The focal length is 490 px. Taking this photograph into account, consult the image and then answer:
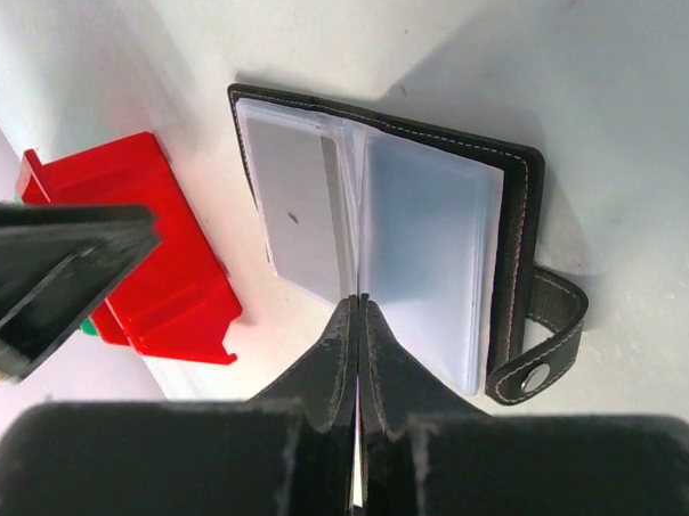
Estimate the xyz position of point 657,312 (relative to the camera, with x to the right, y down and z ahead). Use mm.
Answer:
(88, 15, 133)

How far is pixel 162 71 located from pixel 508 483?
31.1cm

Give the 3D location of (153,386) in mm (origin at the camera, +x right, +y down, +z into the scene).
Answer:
(-338, 228, 884)

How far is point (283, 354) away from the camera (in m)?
0.35

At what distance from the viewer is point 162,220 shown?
1.120 ft

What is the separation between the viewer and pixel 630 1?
10.5cm

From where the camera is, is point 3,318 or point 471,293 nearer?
point 471,293

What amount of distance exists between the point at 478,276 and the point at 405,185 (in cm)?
3.9

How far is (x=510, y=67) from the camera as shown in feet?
0.43

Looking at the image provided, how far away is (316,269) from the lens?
0.23 m

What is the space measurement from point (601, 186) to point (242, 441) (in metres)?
0.13

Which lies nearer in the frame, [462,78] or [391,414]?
[391,414]

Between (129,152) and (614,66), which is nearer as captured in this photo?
(614,66)

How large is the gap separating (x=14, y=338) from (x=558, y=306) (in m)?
0.23

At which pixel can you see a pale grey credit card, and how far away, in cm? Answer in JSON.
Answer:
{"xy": [296, 203], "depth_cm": 21.6}

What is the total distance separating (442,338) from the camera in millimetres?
183

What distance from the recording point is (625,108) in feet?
0.38

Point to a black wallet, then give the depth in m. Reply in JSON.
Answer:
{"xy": [520, 196], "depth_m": 0.142}

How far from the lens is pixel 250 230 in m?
0.30
